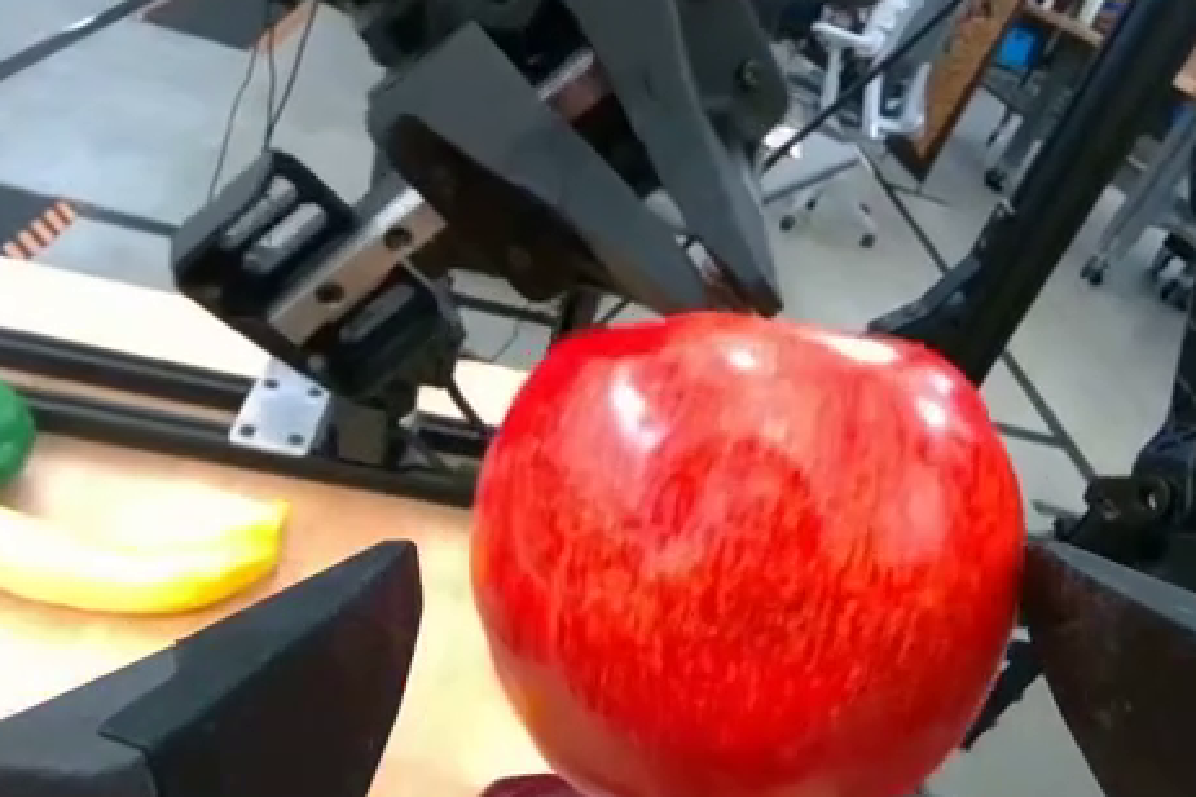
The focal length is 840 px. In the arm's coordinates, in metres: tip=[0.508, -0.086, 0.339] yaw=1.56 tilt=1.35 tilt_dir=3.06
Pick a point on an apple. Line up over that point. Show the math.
Apple: pixel (752, 575)
Spot straight below the gripper: (718, 586)
Offset right in the picture ≈ -0.003 m
Offset up in the picture ≈ -0.015 m
Picture right, in the arm's axes = (cos(yaw), sin(yaw)) = (cos(1.56), sin(1.56)) = (0.011, 1.000)
Picture up, in the arm's axes = (-sin(yaw), cos(yaw)) = (-1.000, 0.011)
Move = offset right × picture right + offset up × picture up = -0.003 × (0.011, 1.000) + (-0.015) × (-1.000, 0.011) = (0.015, -0.003) m
Goal = tip + move = (0.508, -0.086) + (0.015, -0.003) = (0.523, -0.089) m
Length of the move = √(0.015² + (-0.003)²) = 0.015 m
Lined up to begin with (within 0.02 m)? 0.015 < 0.02, so yes
